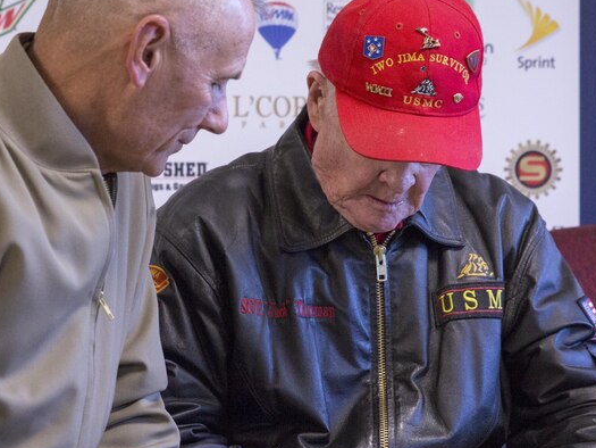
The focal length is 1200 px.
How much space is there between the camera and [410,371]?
1.81m

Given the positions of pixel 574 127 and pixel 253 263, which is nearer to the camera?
pixel 253 263

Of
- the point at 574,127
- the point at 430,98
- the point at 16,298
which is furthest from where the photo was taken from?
the point at 574,127

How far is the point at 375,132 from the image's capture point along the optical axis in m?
1.75

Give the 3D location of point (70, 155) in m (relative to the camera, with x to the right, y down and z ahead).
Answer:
(-0.26, -0.08, 1.35)

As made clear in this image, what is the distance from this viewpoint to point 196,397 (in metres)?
1.77

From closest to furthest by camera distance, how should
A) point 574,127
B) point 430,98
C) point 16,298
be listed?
point 16,298 < point 430,98 < point 574,127

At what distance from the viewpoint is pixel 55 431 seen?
131 centimetres

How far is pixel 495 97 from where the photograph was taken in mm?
2434

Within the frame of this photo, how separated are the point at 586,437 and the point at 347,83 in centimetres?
63

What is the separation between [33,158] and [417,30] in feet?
2.23

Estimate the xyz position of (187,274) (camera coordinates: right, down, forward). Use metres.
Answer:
(-0.17, 0.08, 1.80)

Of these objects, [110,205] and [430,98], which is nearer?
[110,205]

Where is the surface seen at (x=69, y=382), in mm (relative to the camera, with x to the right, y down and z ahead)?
(-252, 174, 1306)

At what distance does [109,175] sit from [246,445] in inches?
21.2

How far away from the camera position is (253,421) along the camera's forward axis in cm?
183

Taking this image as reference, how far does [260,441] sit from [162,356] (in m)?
0.23

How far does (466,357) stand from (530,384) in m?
0.15

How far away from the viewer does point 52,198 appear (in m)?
1.31

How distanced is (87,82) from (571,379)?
0.92 meters

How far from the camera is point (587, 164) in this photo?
2456mm

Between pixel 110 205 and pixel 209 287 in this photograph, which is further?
pixel 209 287

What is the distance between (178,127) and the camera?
1.41 metres
